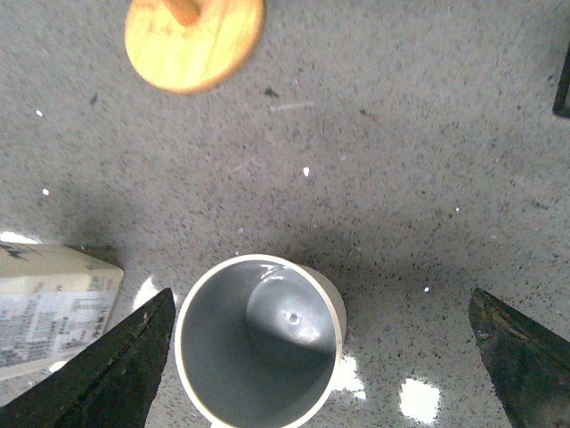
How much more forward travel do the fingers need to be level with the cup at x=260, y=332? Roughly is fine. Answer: Approx. 11 centimetres
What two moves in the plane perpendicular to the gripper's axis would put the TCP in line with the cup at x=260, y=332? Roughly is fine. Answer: Left by 3 centimetres and down by 13 centimetres
